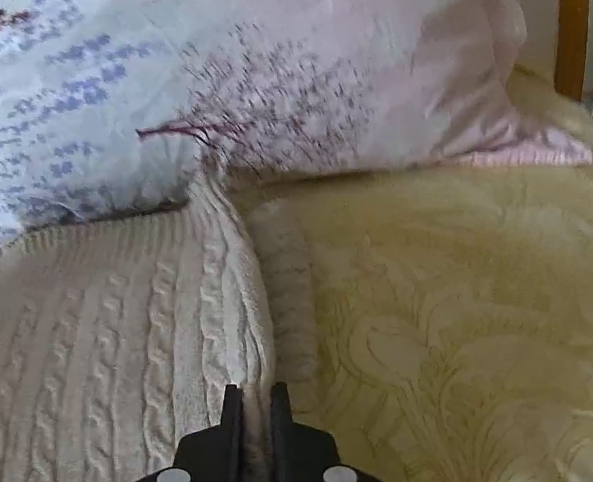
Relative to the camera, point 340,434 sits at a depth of 15.2 cm.
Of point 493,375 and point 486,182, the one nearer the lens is point 493,375.
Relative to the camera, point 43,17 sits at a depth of 22.1 cm.
